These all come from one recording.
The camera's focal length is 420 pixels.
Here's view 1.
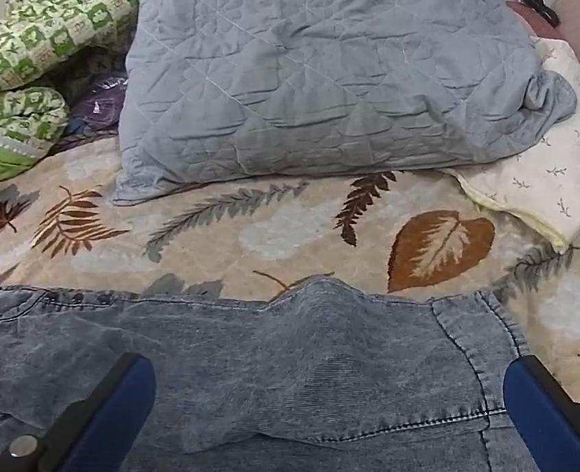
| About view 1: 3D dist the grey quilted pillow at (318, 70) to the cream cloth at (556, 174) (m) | 0.336 |
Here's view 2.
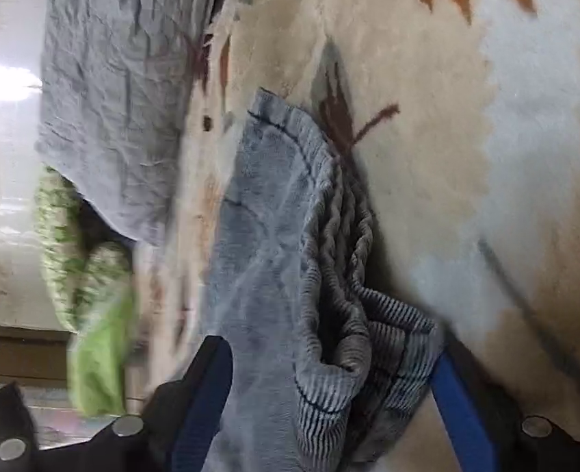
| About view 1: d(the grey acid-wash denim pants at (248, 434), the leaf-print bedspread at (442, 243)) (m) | 0.315 |
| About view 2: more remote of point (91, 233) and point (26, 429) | point (91, 233) |
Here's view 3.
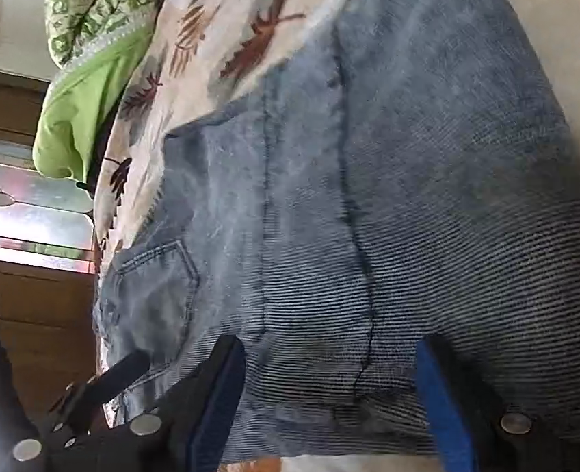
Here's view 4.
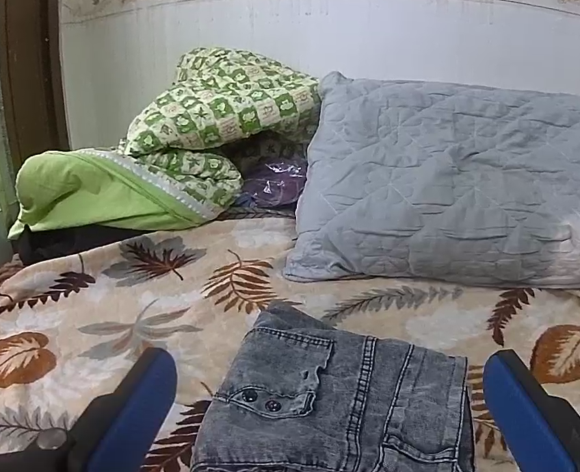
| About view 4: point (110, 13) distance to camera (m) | 1.067 |
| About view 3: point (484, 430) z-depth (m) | 0.071 |
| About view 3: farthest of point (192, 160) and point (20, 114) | point (20, 114) |
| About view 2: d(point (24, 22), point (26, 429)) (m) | 0.971 |
